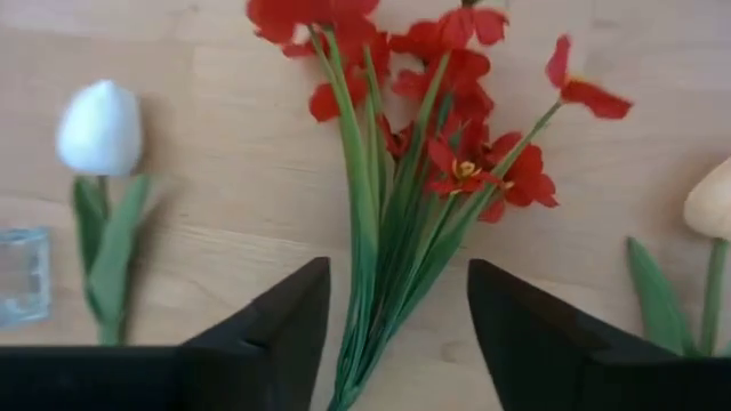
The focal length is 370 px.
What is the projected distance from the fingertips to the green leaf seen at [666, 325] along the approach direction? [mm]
~37 mm
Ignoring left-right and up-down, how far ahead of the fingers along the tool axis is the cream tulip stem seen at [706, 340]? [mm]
~32 mm
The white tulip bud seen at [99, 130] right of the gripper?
no
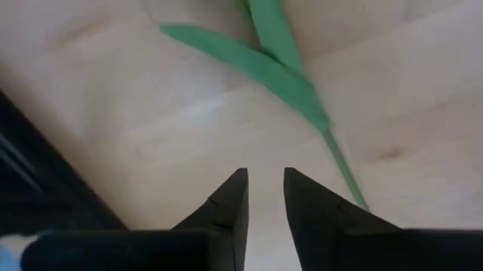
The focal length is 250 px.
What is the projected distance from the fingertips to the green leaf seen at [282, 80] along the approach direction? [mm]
~42 mm
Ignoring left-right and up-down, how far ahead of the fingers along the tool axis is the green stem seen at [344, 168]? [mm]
~46 mm
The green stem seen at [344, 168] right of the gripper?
yes
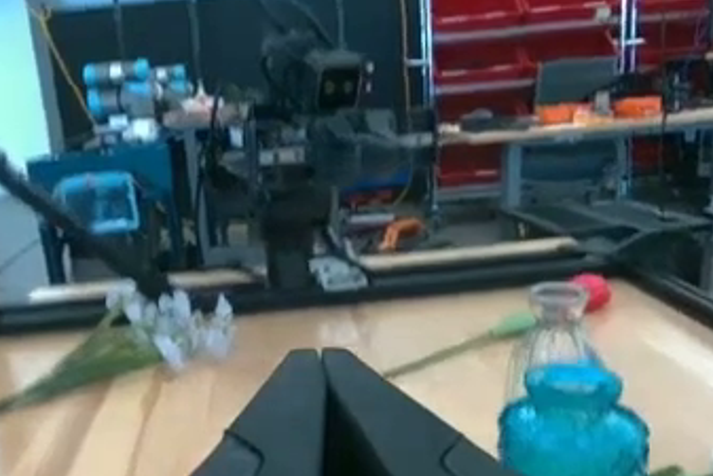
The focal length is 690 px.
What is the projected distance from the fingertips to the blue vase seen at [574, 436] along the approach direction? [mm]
~113 mm
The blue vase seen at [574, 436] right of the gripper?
yes
